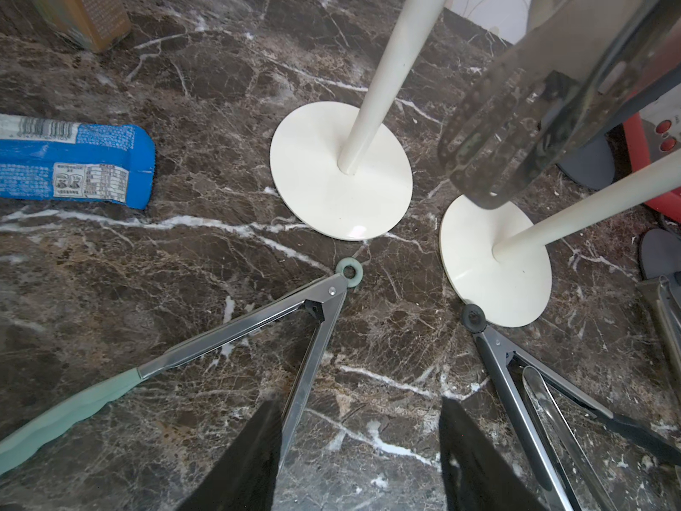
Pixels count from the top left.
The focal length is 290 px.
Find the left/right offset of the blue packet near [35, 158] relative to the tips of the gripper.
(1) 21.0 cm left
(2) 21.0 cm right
1
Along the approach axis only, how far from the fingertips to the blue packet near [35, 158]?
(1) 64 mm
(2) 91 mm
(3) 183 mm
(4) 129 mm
4
